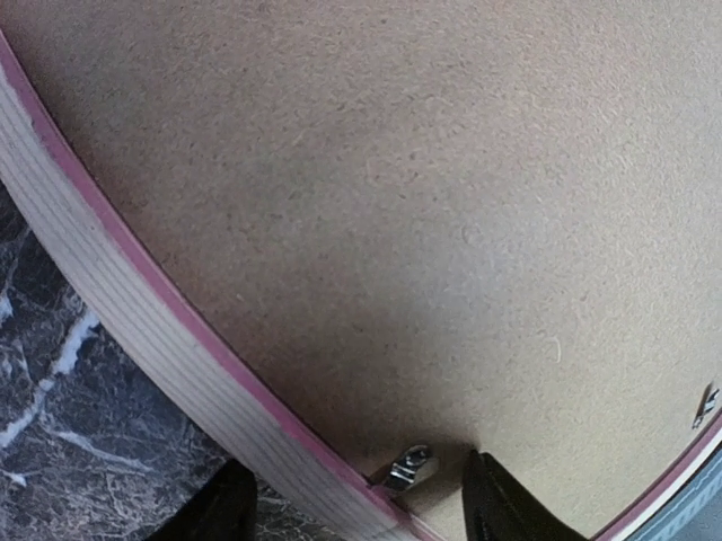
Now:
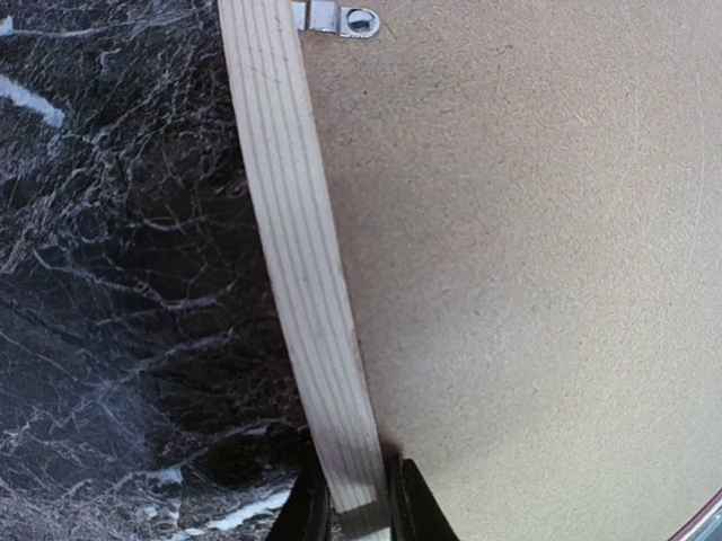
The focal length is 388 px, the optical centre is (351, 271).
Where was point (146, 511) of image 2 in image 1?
[4, 367]
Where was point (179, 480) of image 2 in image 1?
[11, 311]
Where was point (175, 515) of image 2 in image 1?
[24, 364]
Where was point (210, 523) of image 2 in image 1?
[52, 367]
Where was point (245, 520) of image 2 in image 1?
[78, 353]
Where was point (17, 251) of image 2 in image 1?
out of view
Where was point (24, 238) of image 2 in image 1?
out of view
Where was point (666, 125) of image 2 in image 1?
out of view
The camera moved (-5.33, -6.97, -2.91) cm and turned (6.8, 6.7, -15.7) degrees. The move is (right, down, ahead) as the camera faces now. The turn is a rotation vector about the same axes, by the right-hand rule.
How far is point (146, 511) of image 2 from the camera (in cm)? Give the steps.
In image 1: (4, 367)
Lens distortion: too large to triangulate
Depth by eye ≈ 9.5 cm
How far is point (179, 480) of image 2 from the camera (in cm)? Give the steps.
In image 1: (11, 311)
Lens distortion: too large to triangulate
Depth by eye ≈ 9.6 cm
